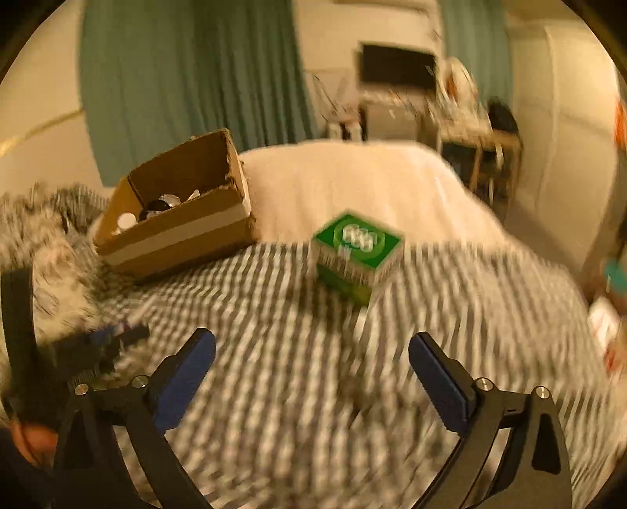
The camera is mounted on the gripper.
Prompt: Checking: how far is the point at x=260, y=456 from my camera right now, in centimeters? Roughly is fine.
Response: around 18 centimeters

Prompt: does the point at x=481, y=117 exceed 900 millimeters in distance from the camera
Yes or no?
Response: yes

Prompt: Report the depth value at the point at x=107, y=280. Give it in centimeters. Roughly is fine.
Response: around 38 centimeters

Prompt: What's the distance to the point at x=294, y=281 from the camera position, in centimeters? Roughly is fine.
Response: around 34 centimeters

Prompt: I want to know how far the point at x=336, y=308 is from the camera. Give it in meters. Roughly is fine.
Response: around 0.30 meters

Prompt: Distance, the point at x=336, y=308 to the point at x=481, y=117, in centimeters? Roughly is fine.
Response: around 251 centimeters

